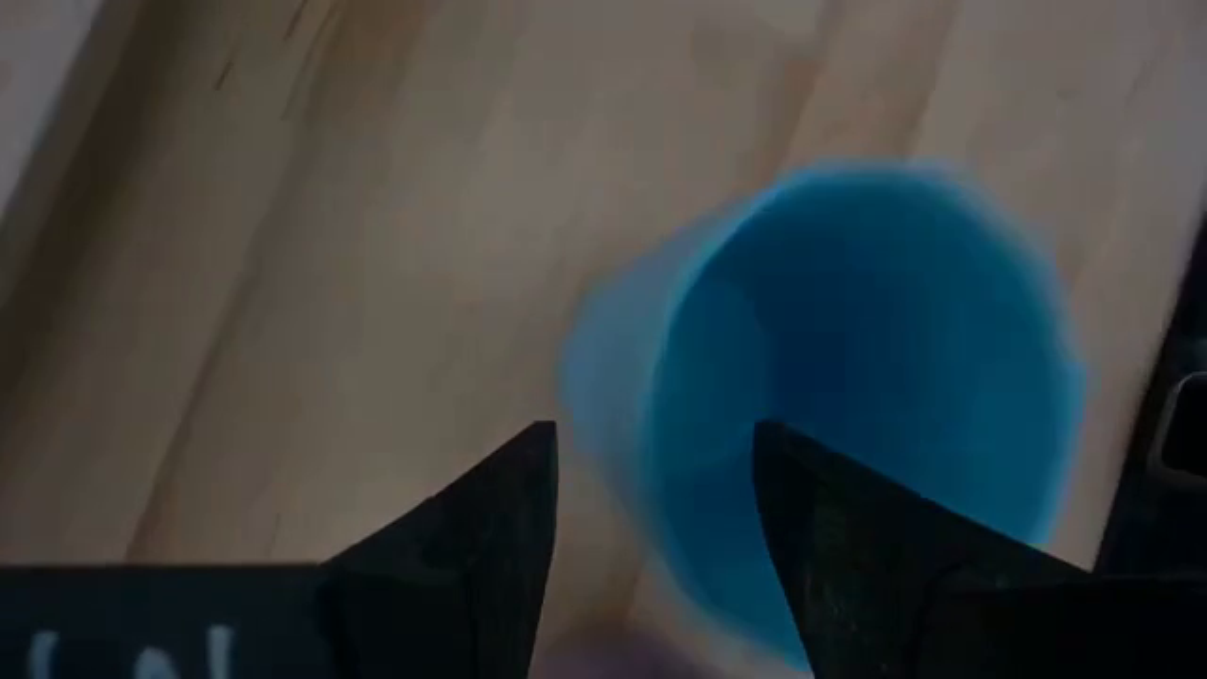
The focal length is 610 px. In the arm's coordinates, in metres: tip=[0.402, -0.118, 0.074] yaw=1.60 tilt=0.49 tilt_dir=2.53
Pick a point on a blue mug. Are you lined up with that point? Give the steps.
Blue mug: at (887, 374)
Going straight down, the gripper lands at: (568, 418)
Gap right in the picture: about 0.068 m
Gap up in the picture: about 0.013 m
Picture right, in the arm's axes = (cos(yaw), sin(yaw)) = (cos(1.60), sin(1.60)) = (-0.029, 1.000)
Picture up, in the arm's axes = (-sin(yaw), cos(yaw)) = (-1.000, -0.029)
Move = gap right * picture right + gap up * picture up = 0.068 * (-0.029, 1.000) + 0.013 * (-1.000, -0.029) = (-0.015, 0.068) m
Target = tip + move = (0.402, -0.118) + (-0.015, 0.068) = (0.387, -0.050) m
Distance to move = sqrt((-0.015)^2 + 0.068^2) = 0.070 m
Lined up (within 0.02 m)? 0.070 >= 0.02, so no
